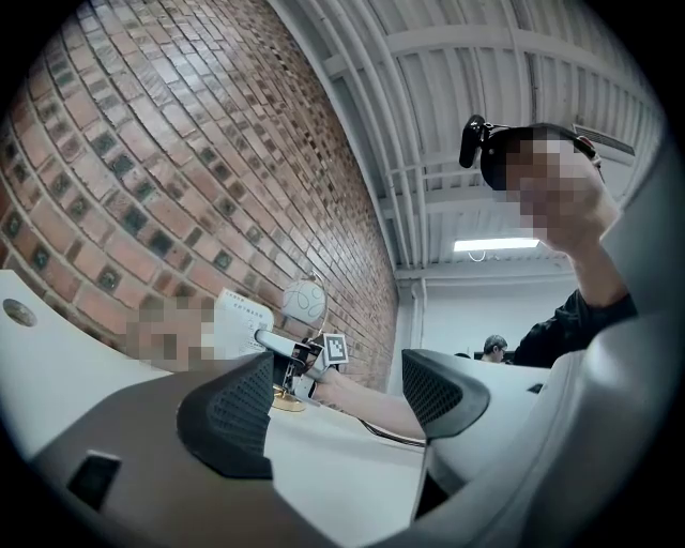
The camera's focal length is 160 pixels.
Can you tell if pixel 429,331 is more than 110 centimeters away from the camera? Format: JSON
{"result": true}
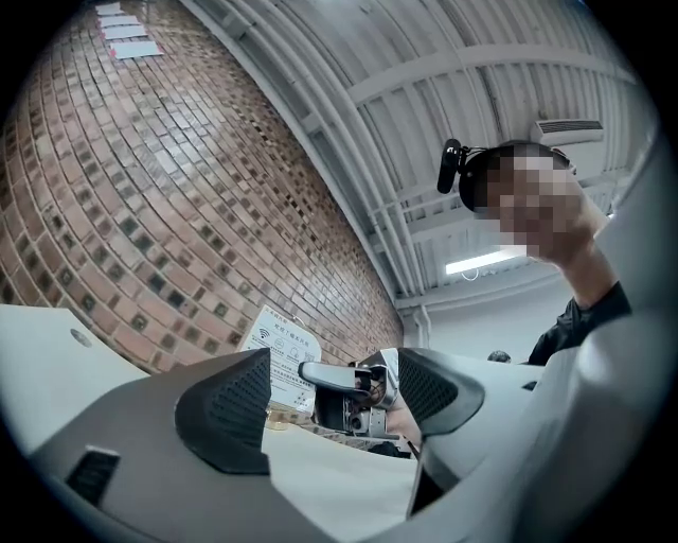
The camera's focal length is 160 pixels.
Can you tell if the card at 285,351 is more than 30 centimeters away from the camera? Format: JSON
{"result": false}
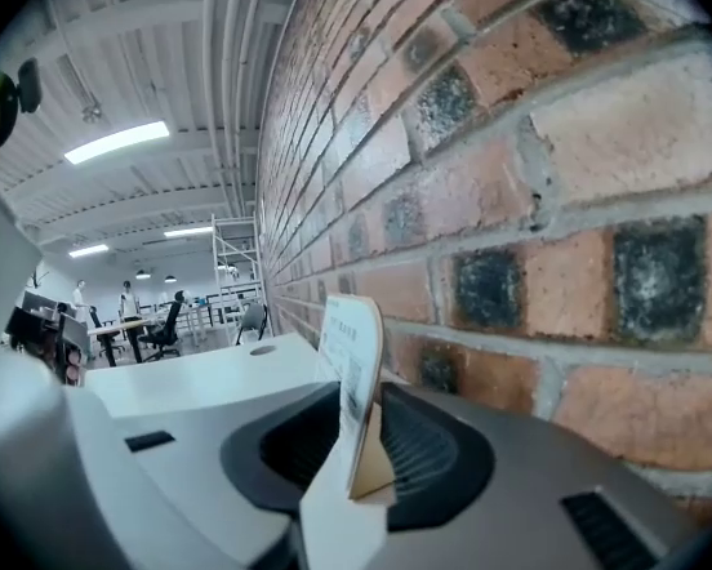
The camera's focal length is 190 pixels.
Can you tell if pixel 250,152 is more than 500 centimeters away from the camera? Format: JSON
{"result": false}
